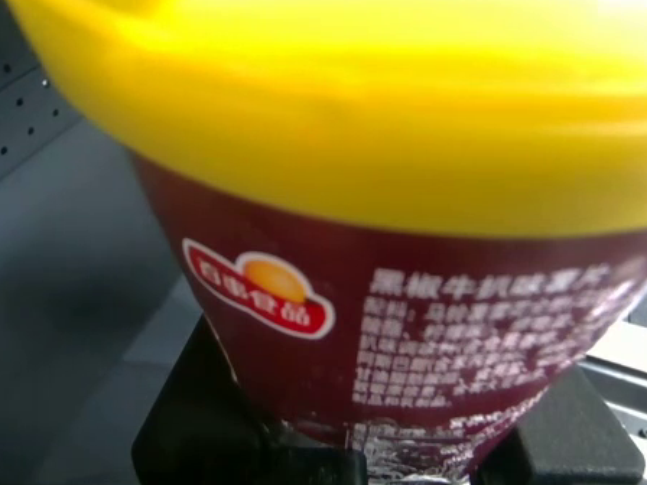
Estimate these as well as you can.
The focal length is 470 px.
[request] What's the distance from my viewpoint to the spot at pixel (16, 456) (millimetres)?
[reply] About 218 mm.
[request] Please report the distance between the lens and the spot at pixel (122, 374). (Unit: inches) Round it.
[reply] About 10 in.
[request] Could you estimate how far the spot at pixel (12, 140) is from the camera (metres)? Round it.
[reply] About 0.32 m.
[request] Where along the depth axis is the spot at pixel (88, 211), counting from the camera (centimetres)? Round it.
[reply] About 32 cm.
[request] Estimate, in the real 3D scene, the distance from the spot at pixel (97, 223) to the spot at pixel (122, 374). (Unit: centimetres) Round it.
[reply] About 11 cm.
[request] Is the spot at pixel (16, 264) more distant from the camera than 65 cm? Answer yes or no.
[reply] No.
